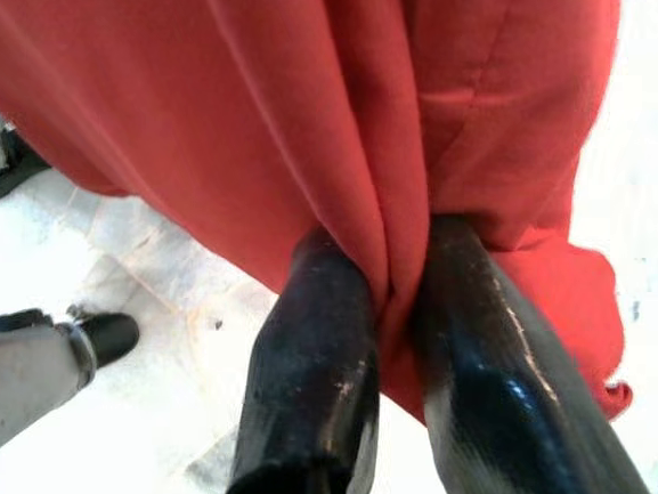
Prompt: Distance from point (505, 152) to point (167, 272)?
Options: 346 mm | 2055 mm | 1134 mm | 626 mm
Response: 626 mm

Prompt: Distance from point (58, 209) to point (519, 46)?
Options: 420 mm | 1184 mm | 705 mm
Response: 705 mm

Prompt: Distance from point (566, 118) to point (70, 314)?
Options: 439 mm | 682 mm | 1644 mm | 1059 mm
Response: 682 mm

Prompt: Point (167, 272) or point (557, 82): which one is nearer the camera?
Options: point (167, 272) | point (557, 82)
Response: point (557, 82)

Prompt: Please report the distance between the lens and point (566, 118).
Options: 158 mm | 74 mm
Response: 74 mm

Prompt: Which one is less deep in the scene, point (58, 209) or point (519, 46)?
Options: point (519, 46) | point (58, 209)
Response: point (519, 46)

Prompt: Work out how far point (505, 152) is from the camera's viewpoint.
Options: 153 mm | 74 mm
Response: 74 mm

